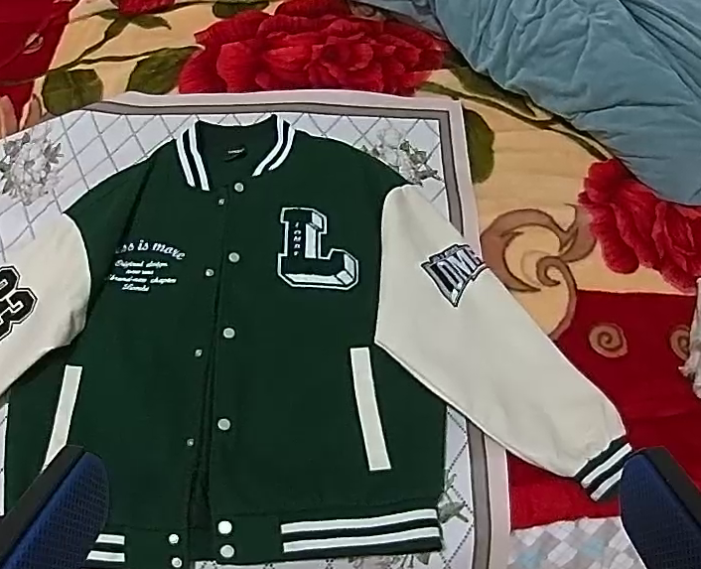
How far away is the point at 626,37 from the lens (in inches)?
35.28

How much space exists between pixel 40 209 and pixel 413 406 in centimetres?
62.6

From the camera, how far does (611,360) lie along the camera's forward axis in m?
0.765

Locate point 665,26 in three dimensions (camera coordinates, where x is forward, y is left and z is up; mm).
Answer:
(867, -531, 434)

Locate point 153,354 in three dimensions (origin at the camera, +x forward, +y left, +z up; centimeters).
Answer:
(73.4, 24.6, -8.8)

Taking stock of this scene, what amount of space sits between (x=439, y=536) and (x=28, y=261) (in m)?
0.663

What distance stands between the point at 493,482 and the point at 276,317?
0.333m

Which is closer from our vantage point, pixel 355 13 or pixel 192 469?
pixel 192 469

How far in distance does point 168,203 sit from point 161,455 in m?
0.377

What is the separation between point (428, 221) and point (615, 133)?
38.3 cm

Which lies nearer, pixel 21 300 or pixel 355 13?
pixel 21 300

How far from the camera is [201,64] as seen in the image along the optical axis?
1039 millimetres

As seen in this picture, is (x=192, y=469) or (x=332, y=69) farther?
(x=332, y=69)

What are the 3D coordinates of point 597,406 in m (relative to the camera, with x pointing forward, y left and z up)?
(0.698, -0.301, -0.152)

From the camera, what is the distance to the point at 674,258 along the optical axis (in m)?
0.861

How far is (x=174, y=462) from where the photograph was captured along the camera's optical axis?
65.0 cm

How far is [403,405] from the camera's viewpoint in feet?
2.325

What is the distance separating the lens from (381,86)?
3.384 feet

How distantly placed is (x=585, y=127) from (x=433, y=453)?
0.630 meters

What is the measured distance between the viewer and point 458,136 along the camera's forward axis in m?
0.968

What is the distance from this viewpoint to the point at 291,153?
917mm
